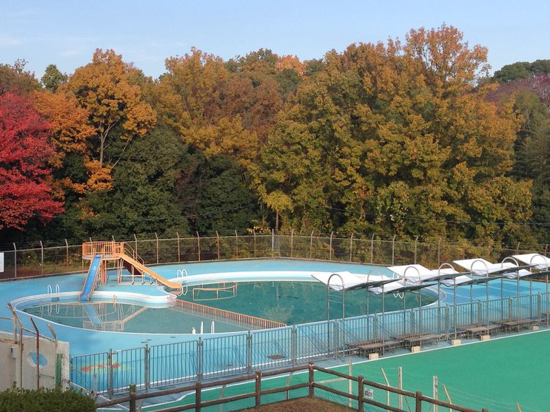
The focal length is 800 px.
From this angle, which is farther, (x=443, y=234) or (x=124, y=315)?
(x=443, y=234)

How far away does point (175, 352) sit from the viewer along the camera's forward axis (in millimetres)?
21569

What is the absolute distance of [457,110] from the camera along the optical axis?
43135mm

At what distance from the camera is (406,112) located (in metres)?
43.5

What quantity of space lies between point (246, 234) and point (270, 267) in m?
8.46

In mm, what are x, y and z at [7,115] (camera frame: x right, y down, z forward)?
(-12431, -4200, 36115)

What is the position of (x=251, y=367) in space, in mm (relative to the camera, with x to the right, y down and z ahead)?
(-579, 3870, 19182)

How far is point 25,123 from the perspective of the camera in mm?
36438

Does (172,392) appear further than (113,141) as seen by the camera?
No

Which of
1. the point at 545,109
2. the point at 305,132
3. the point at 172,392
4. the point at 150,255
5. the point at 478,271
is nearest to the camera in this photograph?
the point at 172,392

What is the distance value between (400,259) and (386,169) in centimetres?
641

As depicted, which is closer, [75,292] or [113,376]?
[113,376]

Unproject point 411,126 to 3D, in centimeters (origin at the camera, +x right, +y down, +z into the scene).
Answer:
(714, -419, 4258)

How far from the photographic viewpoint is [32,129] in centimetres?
3748

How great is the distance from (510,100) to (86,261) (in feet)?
80.5

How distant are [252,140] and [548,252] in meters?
19.4

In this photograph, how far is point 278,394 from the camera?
1728cm

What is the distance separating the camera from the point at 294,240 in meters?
42.1

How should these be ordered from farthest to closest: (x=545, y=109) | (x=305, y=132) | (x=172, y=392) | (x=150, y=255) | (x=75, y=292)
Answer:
(x=545, y=109)
(x=305, y=132)
(x=150, y=255)
(x=75, y=292)
(x=172, y=392)

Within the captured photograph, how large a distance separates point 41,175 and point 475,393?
27.1 metres

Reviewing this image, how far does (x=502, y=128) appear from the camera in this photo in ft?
140

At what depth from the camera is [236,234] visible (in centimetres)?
4501

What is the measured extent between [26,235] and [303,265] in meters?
14.1
